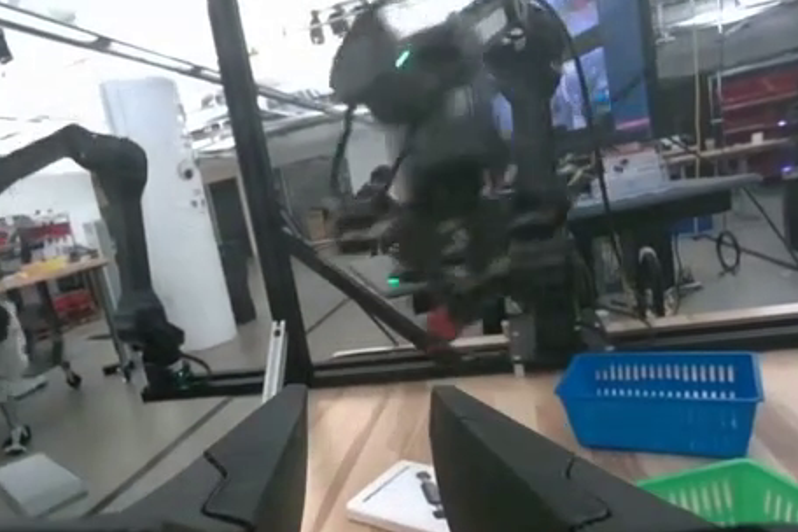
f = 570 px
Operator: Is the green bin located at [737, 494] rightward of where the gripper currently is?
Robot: yes
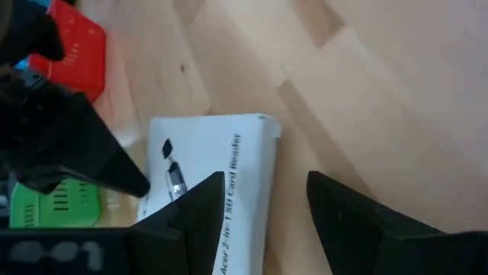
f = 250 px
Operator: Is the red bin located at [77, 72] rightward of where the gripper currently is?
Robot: no
